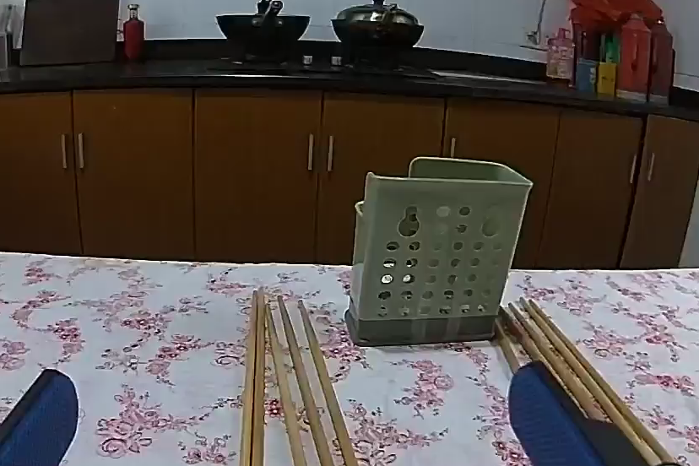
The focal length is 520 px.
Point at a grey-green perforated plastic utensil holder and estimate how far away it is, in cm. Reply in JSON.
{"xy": [438, 231], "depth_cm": 37.8}
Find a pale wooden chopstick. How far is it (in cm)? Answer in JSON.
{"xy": [251, 349], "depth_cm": 38.4}
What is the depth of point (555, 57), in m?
1.903
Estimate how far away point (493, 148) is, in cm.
153.5
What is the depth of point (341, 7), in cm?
189.6
